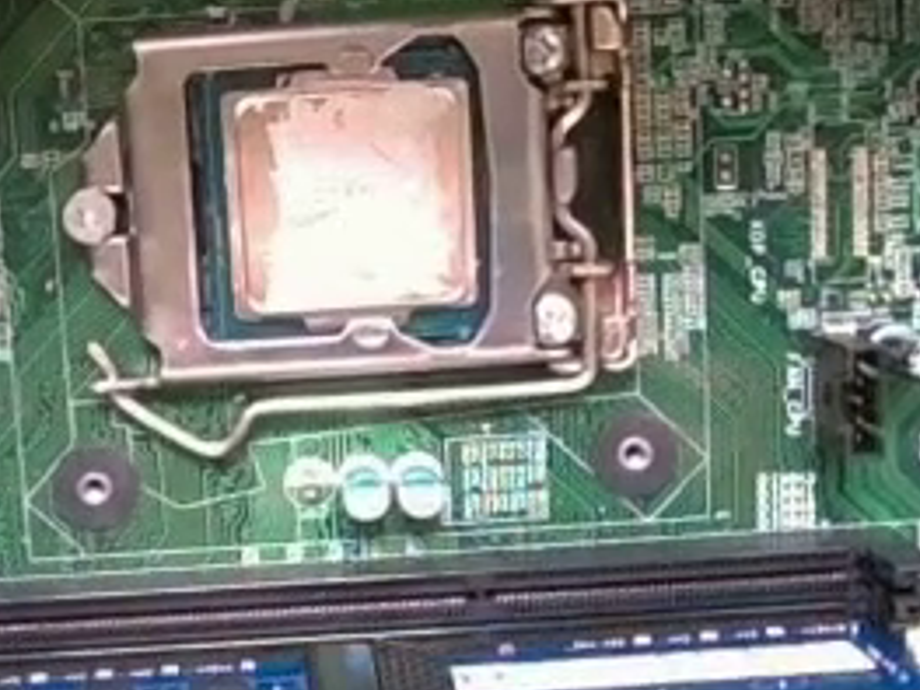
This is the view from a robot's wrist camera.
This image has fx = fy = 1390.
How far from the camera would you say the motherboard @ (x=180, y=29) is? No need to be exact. 0.18 m.
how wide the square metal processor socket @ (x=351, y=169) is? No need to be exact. 0.03 m.
